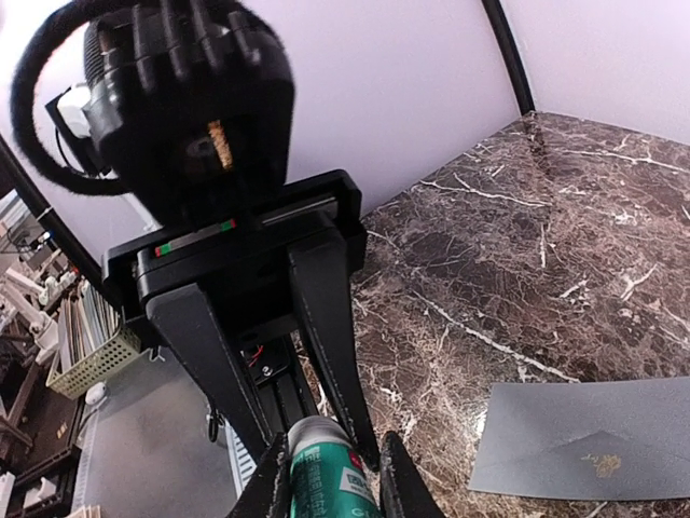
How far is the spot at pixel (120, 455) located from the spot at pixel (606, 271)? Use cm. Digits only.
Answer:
75.2
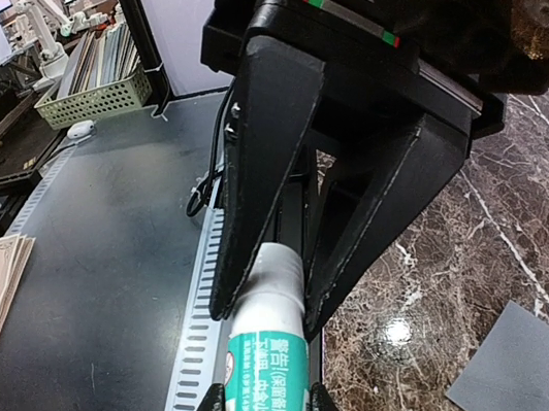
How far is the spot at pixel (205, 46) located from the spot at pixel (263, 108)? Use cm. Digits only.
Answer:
4.6
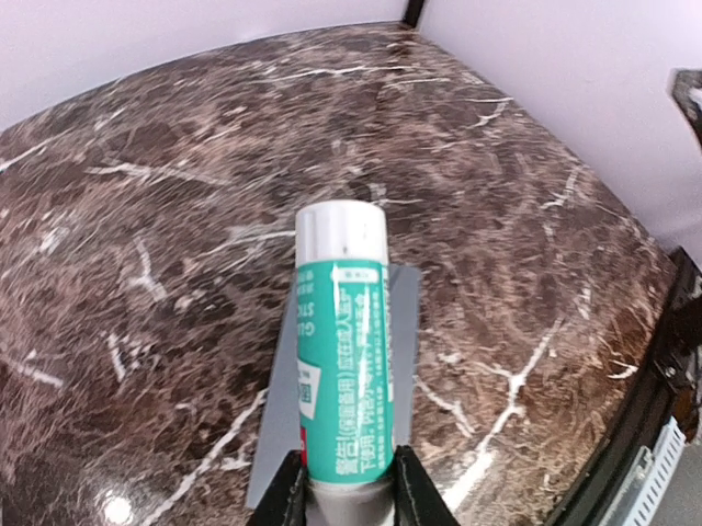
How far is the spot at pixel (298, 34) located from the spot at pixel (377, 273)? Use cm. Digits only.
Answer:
61.7
